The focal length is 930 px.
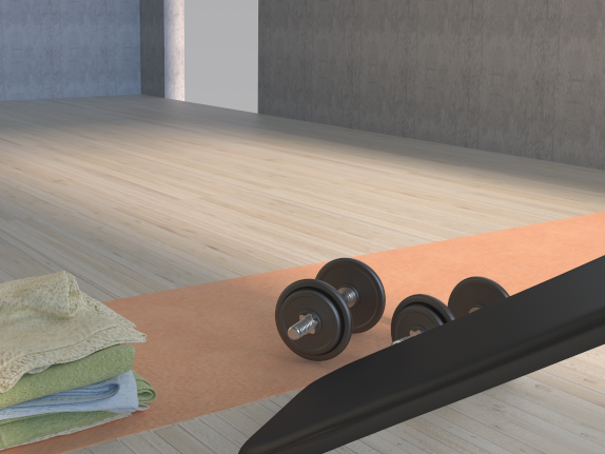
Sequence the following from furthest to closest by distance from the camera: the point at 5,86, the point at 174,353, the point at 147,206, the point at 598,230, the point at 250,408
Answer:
the point at 5,86 > the point at 147,206 > the point at 598,230 > the point at 174,353 > the point at 250,408

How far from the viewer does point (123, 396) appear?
5.36 ft

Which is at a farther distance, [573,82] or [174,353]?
[573,82]

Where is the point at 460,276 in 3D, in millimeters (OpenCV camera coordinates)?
(439, 137, 2642)

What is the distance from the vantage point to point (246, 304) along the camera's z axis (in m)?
2.35

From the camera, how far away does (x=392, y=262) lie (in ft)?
9.10

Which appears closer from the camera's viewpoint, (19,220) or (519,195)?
(19,220)

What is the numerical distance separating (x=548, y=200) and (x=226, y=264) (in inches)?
62.1

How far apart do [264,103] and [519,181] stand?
293 cm

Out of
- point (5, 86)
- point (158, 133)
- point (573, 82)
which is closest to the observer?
point (573, 82)

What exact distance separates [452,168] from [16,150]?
226 centimetres

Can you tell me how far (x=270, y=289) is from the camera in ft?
8.17

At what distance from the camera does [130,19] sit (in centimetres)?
807

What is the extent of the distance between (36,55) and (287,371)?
20.8ft

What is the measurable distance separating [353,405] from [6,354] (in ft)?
2.05

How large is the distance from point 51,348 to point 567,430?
91 cm

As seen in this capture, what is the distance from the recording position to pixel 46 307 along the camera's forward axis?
5.62 feet

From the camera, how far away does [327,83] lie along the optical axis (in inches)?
240

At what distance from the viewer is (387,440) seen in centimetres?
164

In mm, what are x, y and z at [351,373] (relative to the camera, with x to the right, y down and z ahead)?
(75, 225, 1464)

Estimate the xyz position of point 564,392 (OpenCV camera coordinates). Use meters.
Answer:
(0.51, 0.32, 1.86)

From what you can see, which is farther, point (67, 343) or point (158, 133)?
point (158, 133)

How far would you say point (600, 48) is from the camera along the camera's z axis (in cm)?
440
